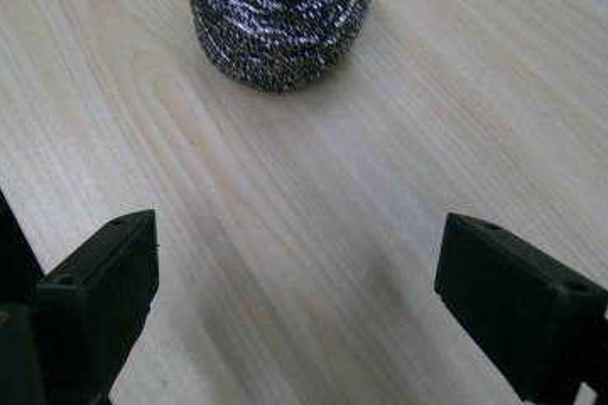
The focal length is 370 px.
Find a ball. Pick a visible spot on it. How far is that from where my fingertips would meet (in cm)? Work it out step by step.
Where the fingertips would meet: pixel (290, 223), depth ≈ 11.2 cm
Ball: pixel (281, 39), depth ≈ 11.0 cm
Forward = object depth − fingertip depth = 11.0 − 11.2 = -0.2 cm
Right of the fingertips ≈ -0.3 cm
Down from the fingertips ≈ -5.6 cm
Total distance = √(forward² + right² + down²) = √((-0.2)² + (-0.3)² + (-5.6)²) = 5.6 cm
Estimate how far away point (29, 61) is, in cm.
14.6
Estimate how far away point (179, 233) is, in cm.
12.8
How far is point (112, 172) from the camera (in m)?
0.134
